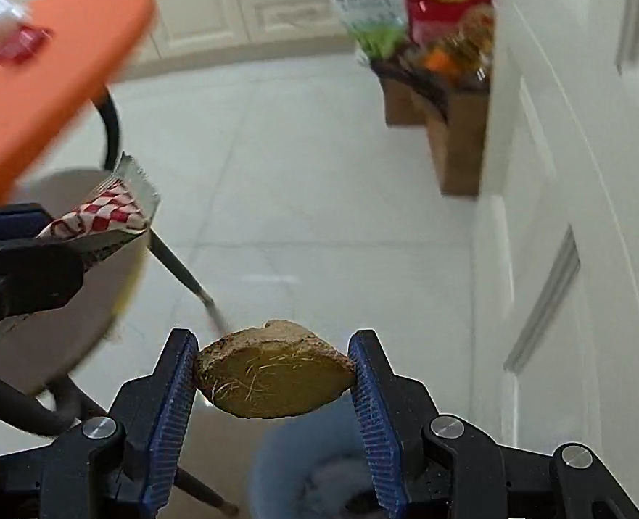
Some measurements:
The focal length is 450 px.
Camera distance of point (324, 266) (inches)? About 38.5 in.
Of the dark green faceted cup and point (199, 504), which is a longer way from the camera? I'd need a view that shows the dark green faceted cup, and this one doesn't.
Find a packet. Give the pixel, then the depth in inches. (114, 212), 4.1 in
